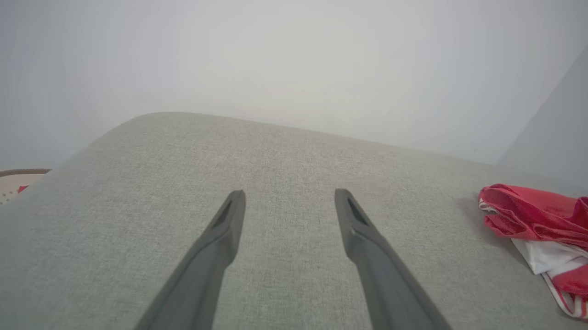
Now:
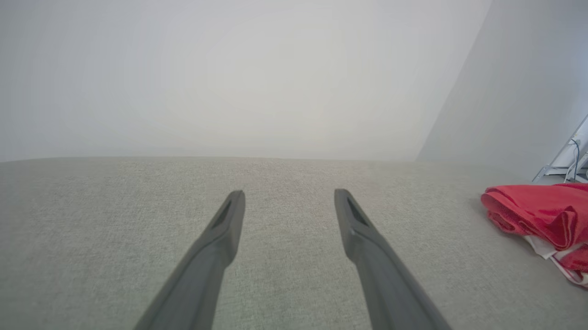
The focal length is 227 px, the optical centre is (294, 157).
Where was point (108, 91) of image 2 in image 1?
[235, 69]
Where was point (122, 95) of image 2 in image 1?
[245, 73]
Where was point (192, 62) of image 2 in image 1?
[301, 51]
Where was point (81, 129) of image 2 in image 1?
[210, 95]
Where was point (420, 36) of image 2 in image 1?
[520, 41]
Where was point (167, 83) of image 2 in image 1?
[279, 67]
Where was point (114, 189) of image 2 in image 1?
[253, 136]
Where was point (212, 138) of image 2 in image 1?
[303, 116]
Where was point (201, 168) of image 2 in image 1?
[306, 134]
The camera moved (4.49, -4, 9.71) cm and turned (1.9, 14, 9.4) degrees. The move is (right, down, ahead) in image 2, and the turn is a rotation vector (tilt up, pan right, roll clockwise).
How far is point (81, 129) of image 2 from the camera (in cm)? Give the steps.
In image 1: (210, 95)
Lens distortion: too large to triangulate
Depth ≈ 44.8 cm
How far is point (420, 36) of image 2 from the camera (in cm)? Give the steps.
In image 1: (520, 41)
Lens distortion: too large to triangulate
Depth ≈ 55.2 cm
